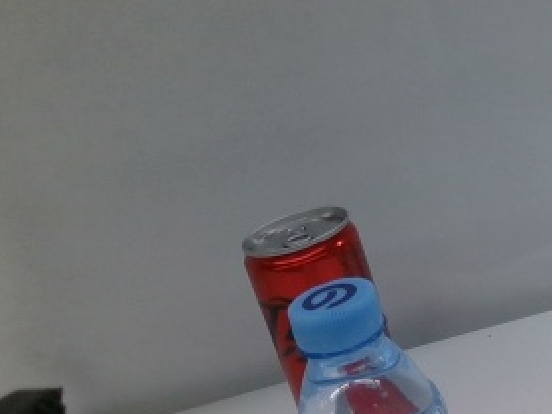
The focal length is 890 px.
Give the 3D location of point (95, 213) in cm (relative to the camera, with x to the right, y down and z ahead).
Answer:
(-11.8, 0.5, 61.5)

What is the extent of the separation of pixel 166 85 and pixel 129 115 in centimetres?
3.1

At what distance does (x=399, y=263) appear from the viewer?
62.3cm

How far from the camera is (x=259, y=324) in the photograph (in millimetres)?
641

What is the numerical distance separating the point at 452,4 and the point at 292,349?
0.258 meters

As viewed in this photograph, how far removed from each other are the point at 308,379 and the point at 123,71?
1.087 ft

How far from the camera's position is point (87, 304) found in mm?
636

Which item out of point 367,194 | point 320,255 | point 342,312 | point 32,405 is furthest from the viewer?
point 367,194

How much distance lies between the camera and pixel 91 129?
596mm

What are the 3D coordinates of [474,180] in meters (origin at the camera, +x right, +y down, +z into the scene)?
(0.135, -0.018, 0.601)

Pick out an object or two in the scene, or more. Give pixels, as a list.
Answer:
- can (306, 278)

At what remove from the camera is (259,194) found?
609 millimetres

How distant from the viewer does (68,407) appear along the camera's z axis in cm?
66.2

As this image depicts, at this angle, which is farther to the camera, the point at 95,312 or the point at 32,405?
the point at 95,312

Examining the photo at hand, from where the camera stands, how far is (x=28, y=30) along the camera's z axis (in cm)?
57.6

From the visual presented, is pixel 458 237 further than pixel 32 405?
Yes

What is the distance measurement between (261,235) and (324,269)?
46mm

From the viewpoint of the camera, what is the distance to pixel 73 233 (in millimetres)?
619
